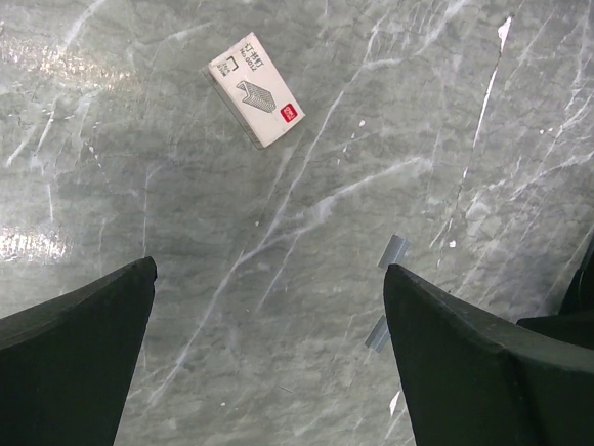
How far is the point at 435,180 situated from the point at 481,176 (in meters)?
0.046

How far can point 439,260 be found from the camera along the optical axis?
32.0 cm

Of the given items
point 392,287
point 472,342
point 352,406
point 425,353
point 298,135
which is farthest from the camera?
point 352,406

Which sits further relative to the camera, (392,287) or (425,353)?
(392,287)

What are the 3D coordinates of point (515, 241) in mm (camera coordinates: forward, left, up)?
(351, -189, -16)

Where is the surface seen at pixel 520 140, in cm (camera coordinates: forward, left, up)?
(32.7, -18.1, 6.6)

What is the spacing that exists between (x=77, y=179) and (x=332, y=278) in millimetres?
171

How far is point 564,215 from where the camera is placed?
0.370 m

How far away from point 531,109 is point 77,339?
35.3cm

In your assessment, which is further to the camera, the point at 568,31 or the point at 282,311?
the point at 568,31

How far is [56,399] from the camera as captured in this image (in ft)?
0.279

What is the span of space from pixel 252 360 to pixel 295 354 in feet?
0.104

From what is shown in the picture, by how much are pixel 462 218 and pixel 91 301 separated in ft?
0.940

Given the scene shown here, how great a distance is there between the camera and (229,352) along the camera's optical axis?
0.263 m

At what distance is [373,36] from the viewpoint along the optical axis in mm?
255

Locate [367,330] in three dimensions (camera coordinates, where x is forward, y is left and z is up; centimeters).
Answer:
(30.5, -5.3, -8.1)

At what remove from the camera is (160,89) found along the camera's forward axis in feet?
0.694

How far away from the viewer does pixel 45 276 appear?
0.684 ft

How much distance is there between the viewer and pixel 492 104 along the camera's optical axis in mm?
307

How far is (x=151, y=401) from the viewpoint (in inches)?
9.75

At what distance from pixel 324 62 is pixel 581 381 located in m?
0.228

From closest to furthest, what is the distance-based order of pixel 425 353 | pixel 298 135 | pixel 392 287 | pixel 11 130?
pixel 425 353
pixel 392 287
pixel 11 130
pixel 298 135

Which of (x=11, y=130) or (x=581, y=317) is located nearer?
(x=11, y=130)
